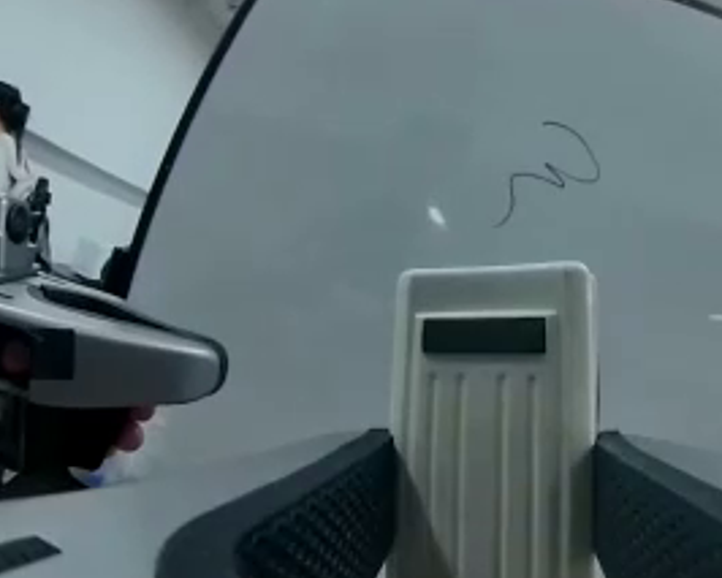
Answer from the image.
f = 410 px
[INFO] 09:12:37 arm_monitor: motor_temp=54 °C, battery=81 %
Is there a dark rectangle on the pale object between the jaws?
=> Yes, there is a dark rectangle near its top.
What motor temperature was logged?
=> 54 °C
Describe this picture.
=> Dark gripper jaws hold a white, ridged eraser in front of a whiteboard with a thin squiggle drawn on it, and a grey mechanical device is at the left.
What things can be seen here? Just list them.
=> whiteboard, squiggly line, white eraser, gripper jaws, grey device at left
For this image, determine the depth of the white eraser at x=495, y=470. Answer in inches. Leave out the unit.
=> 3.8
